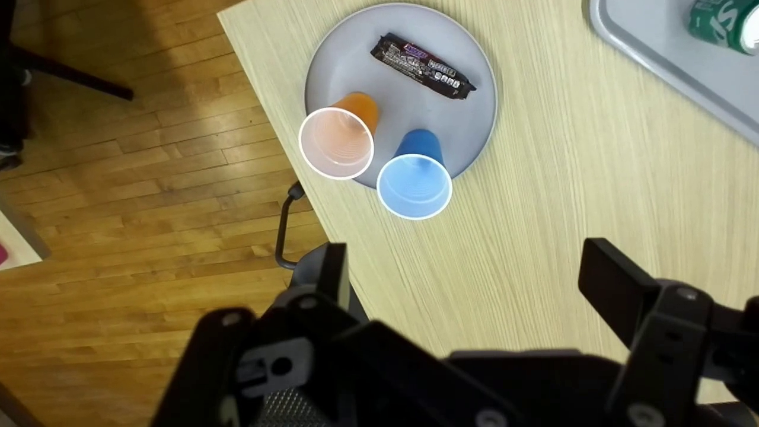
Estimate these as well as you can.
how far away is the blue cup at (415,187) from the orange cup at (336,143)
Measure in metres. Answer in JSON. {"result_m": 0.126}
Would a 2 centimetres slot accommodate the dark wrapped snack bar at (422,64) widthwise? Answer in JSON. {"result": false}
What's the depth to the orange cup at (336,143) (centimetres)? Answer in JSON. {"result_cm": 58.7}
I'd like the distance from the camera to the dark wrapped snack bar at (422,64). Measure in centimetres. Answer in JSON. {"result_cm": 55.9}
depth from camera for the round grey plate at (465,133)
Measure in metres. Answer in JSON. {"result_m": 0.606}
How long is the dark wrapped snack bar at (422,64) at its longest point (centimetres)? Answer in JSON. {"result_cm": 13.4}
